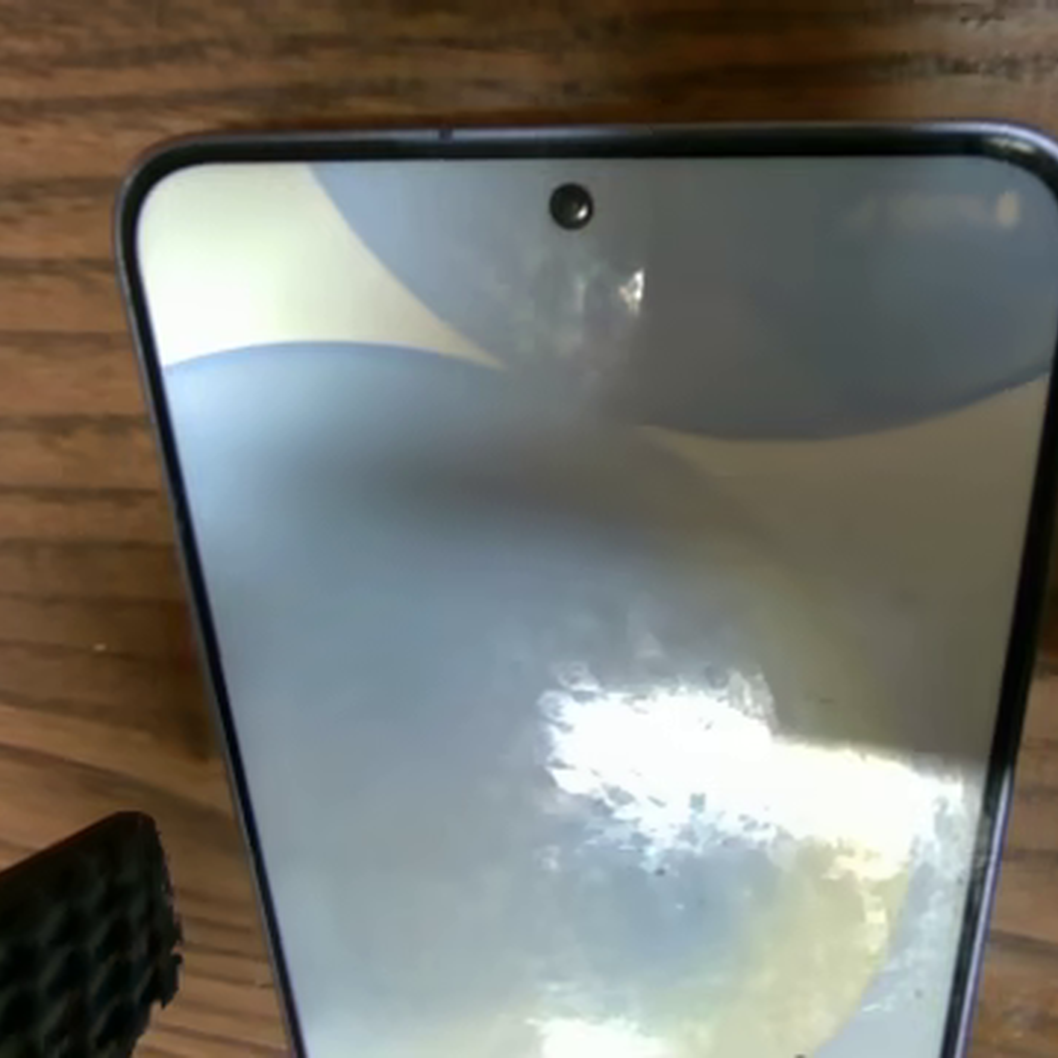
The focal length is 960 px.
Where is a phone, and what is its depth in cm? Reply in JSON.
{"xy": [615, 386], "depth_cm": 7.6}
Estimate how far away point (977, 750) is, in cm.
8.8
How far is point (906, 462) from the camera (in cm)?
7.7
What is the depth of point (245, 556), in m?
0.089
